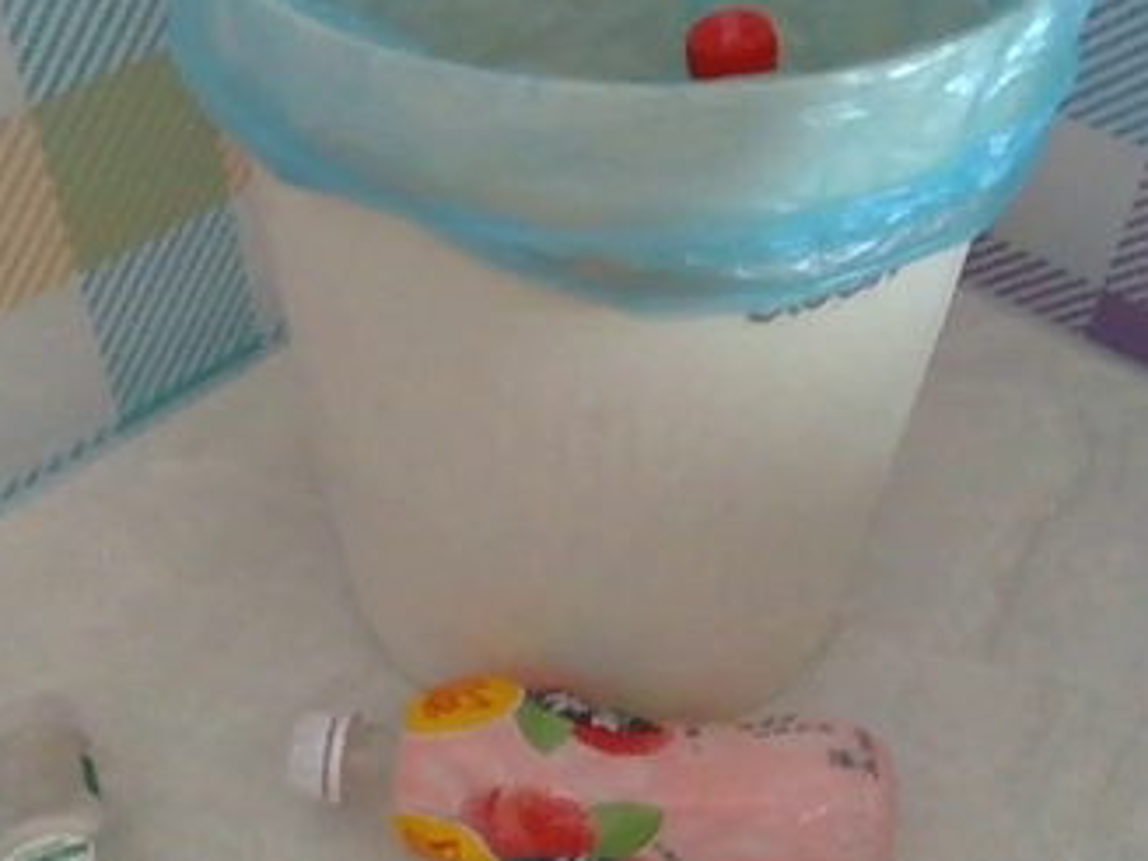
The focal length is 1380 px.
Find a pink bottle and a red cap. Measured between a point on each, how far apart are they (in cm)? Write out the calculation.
Pink bottle: at (519, 778), depth ≈ 45.8 cm
Red cap: at (736, 43), depth ≈ 43.9 cm
Gap in the image plane ≈ 24.9 cm
Depth gap = 45.8 - 43.9 = 1.9 cm
Straight-line distance = √(gap in the image plane² + depth gap²) = √(24.9² + 1.9²) = 25.0 cm
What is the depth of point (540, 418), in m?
0.399
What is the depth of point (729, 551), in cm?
45.5
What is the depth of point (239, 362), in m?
0.736
